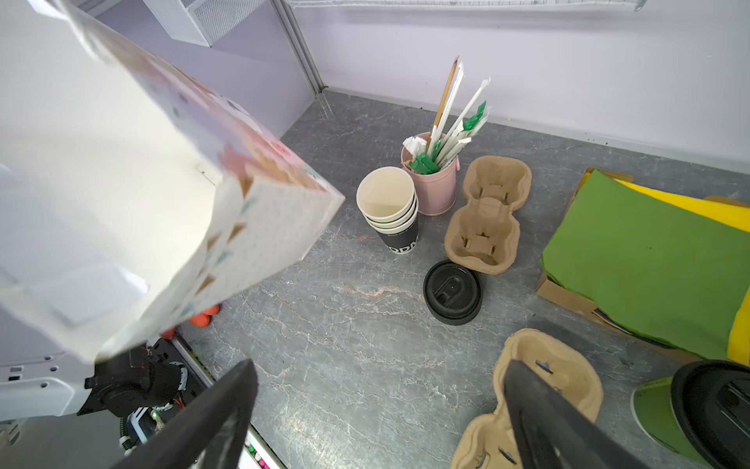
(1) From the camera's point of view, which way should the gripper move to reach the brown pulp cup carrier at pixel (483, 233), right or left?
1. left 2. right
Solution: 2
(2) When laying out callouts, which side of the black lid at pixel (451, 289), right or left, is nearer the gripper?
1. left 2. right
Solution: 1
